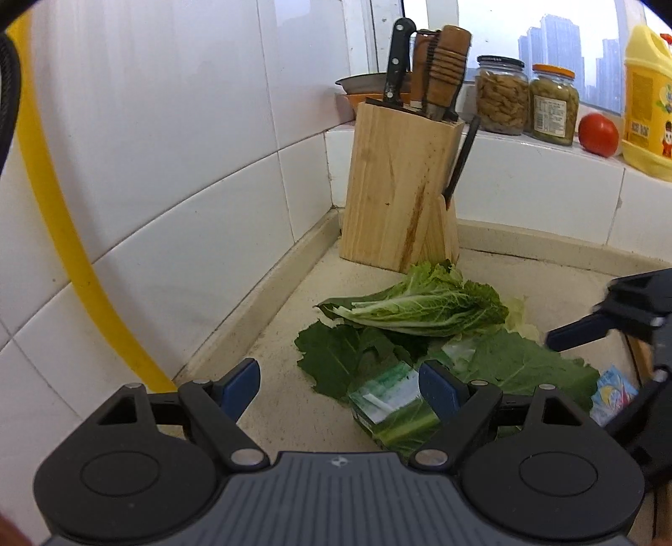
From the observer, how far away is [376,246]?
0.398 meters

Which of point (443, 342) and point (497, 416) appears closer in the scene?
point (497, 416)

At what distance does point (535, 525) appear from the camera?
0.035m

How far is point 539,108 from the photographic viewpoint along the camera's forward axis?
1.031ft

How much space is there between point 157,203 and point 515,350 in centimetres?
31.2

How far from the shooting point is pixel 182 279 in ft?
0.795

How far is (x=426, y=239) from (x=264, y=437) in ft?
0.901

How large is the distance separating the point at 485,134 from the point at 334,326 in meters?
0.328

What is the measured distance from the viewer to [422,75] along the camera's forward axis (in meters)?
0.267

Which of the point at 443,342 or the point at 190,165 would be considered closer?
the point at 190,165

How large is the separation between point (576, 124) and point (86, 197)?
0.571 meters

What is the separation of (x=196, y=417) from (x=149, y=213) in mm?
187

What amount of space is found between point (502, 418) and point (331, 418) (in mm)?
190

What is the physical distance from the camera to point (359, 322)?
0.992 feet

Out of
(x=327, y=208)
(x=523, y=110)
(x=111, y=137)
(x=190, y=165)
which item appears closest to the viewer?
(x=111, y=137)

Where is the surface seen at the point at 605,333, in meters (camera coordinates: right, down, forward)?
(0.177, 0.029, 0.150)

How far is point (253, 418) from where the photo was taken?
253 millimetres

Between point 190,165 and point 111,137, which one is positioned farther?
point 190,165

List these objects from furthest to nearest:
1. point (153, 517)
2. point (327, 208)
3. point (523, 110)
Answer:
point (327, 208) → point (523, 110) → point (153, 517)

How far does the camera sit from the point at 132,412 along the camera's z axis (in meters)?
0.076

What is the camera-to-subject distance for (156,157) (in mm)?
191

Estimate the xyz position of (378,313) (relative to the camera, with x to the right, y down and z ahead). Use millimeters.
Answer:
(36, 22, 289)

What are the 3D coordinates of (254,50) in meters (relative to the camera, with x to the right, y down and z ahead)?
(-0.088, -0.251, 0.249)
